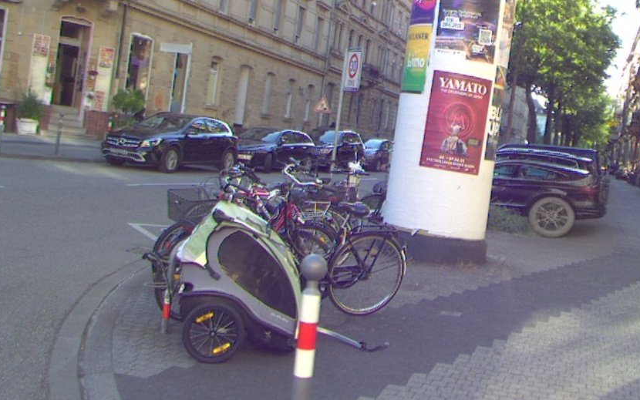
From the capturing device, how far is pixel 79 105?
88.6 feet

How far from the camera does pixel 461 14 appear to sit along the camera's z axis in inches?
371

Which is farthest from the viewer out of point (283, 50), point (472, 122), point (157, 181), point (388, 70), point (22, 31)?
point (388, 70)

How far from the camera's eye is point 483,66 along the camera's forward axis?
9524 millimetres

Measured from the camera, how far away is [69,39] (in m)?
27.1

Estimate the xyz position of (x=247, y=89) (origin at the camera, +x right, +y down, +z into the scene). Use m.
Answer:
(-3.35, -5.11, 37.19)

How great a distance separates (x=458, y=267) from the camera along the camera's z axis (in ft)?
31.5

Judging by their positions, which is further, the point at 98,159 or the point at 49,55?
the point at 49,55

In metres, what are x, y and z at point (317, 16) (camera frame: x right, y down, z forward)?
(-0.07, -10.06, 43.34)

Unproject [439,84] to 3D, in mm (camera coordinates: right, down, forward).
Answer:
(1527, -1418, 9548)

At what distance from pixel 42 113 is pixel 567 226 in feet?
59.4

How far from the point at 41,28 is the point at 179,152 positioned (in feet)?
27.9

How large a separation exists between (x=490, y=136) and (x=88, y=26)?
1999 cm

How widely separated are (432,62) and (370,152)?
79.2ft

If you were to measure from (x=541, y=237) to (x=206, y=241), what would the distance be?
32.4 feet

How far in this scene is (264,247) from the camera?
514 cm

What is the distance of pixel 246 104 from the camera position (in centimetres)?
3722

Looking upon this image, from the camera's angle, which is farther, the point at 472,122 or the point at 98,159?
the point at 98,159

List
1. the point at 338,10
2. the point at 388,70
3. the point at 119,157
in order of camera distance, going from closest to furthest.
the point at 119,157 → the point at 338,10 → the point at 388,70

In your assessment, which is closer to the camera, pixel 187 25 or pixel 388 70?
pixel 187 25

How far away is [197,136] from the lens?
20.7 meters

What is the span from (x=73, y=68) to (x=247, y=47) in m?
7.59

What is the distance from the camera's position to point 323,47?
4513cm
